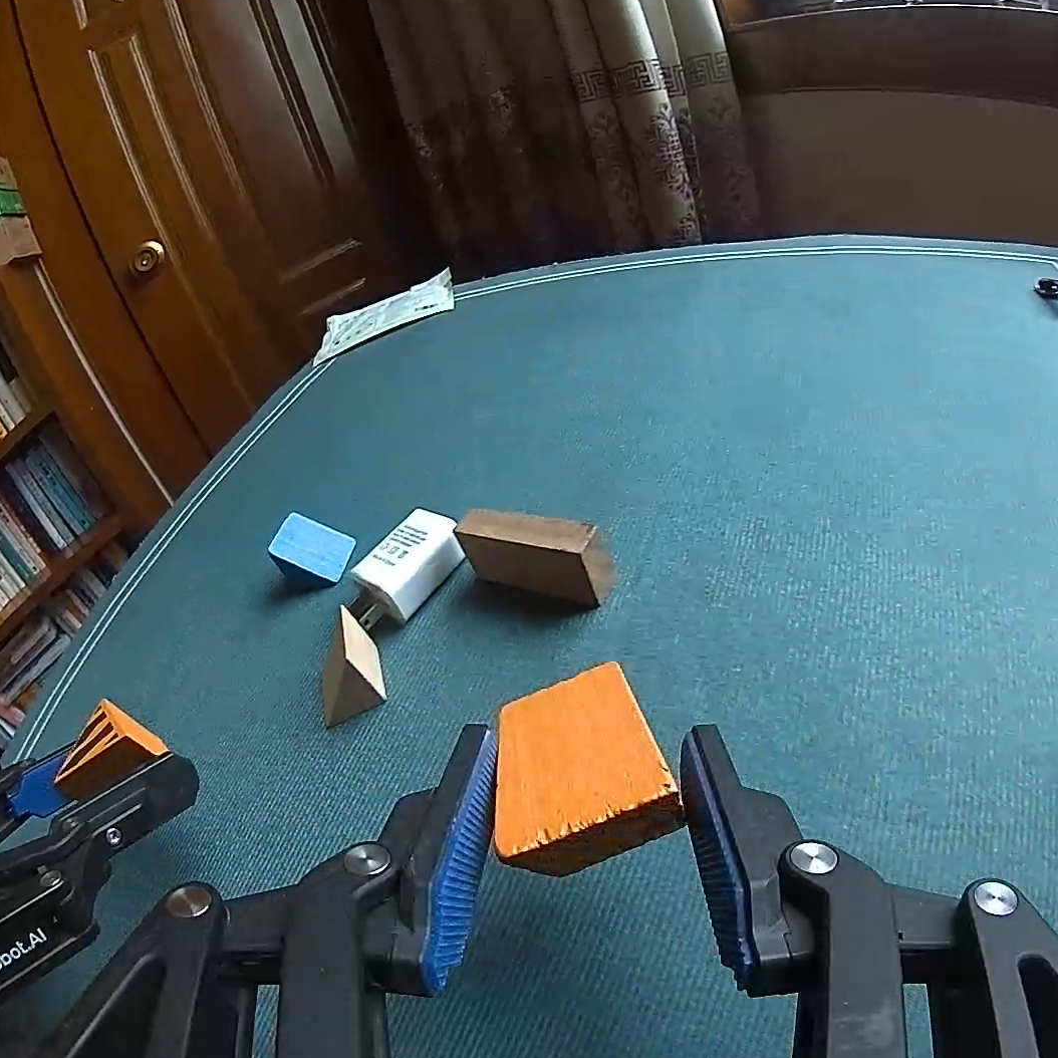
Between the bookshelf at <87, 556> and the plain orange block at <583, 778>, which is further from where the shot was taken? the bookshelf
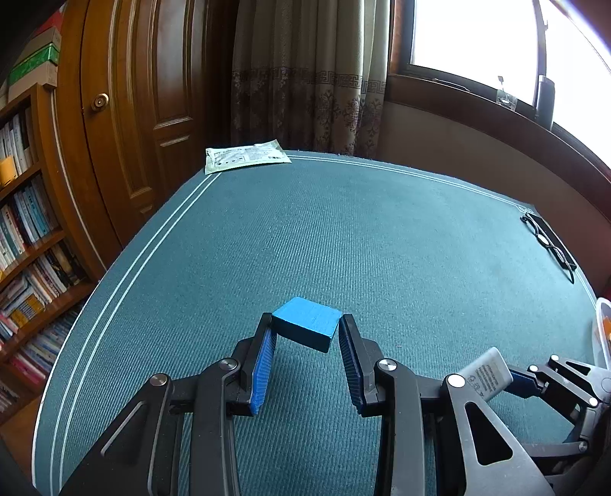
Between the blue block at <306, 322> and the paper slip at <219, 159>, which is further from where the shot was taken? the paper slip
